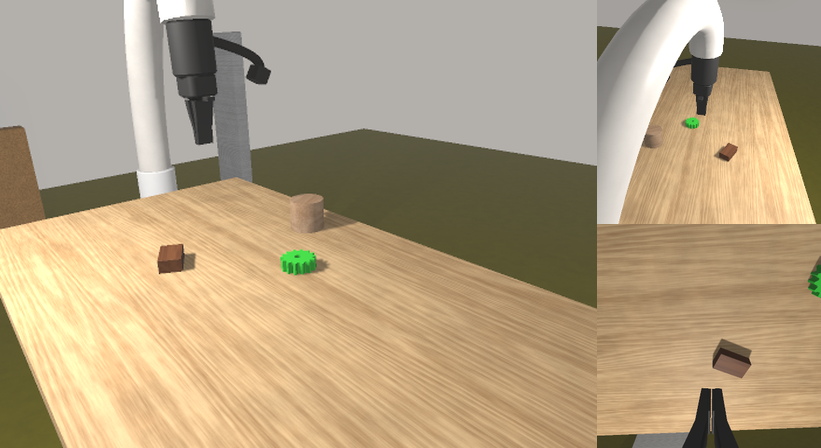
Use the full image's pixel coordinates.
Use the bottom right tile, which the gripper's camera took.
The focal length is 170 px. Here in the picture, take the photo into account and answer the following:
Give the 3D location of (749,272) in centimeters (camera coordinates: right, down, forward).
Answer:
(5.5, -8.7, 22.6)

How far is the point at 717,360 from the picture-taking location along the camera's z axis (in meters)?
0.273

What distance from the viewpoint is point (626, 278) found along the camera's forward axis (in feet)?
0.757

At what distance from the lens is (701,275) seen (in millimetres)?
228

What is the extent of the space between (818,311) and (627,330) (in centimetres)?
30.3

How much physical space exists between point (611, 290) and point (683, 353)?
0.473ft

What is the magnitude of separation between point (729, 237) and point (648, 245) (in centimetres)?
10.4

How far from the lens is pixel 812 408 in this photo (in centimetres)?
35.9

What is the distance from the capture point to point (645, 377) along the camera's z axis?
31.8 centimetres

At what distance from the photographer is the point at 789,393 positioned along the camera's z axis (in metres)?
0.337

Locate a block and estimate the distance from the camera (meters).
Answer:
(731, 362), 0.276 meters

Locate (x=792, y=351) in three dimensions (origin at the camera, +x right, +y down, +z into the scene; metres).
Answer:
(0.146, 0.028, 0.288)

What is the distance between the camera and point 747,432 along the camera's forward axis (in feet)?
6.385

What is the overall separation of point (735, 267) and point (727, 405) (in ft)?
0.905

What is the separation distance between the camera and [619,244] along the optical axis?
21.1cm
